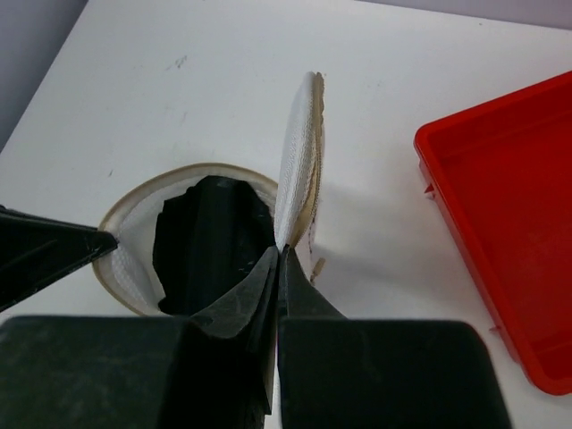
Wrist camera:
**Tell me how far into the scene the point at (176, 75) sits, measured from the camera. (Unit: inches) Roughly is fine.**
The depth is 23 inches.

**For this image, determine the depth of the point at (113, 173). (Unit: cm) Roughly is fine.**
54 centimetres.

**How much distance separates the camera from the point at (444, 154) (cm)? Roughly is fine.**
45 centimetres from the camera.

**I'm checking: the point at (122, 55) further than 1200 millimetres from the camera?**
No

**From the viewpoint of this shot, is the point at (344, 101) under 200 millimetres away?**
No

